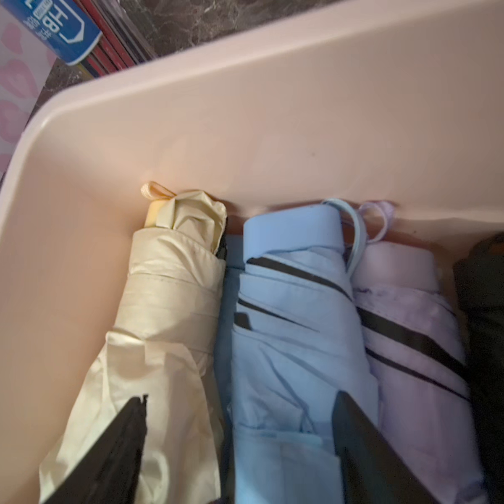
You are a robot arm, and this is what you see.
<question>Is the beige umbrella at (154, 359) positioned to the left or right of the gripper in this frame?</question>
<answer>left</answer>
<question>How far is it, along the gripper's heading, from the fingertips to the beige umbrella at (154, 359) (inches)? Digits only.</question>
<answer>1.1</answer>
